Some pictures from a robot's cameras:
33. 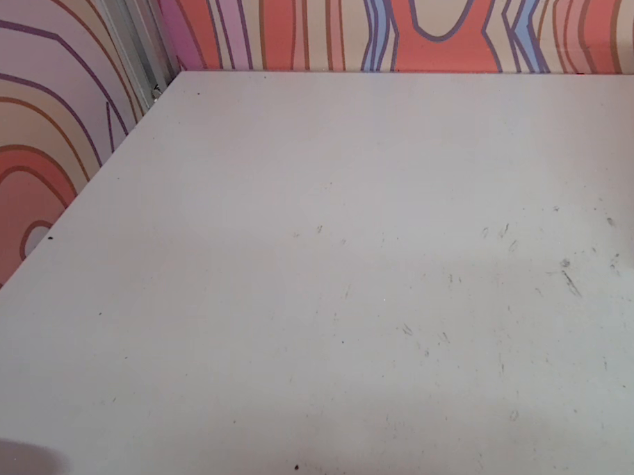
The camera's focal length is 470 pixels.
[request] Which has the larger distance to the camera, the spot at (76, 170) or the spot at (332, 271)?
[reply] My answer is the spot at (76, 170).
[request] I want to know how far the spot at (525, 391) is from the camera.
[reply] 7.3 inches, roughly.
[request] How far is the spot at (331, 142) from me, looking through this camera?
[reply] That's 13.3 inches.
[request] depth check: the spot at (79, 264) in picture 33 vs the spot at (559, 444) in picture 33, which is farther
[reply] It would be the spot at (79, 264) in picture 33.
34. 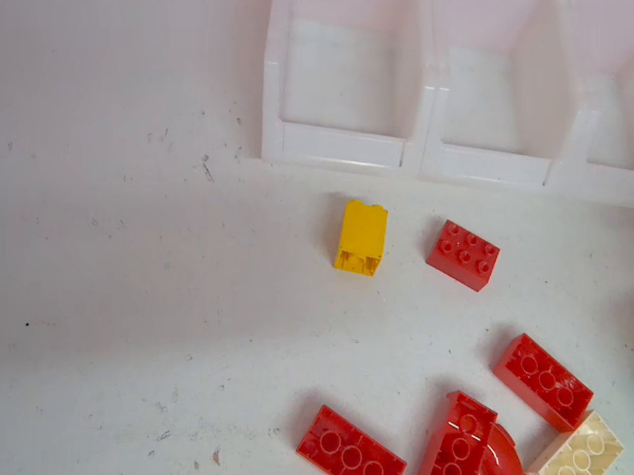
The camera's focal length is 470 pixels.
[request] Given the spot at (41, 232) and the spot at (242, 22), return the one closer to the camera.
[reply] The closer one is the spot at (41, 232).
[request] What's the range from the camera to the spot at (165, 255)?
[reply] The depth is 13.7 inches.
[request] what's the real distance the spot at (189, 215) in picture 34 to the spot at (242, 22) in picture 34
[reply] 7.4 inches or so.
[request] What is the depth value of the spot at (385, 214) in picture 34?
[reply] Roughly 13.5 inches.
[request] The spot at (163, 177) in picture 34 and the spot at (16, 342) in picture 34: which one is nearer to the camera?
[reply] I'd say the spot at (16, 342) in picture 34.
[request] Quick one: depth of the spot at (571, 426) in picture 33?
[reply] Its depth is about 6.7 inches.
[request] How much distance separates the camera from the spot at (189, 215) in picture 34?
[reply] Roughly 14.3 inches.
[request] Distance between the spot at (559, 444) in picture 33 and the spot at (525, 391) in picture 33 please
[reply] Just about 0.9 inches.
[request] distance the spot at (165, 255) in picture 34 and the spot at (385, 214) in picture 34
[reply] ~6.3 inches
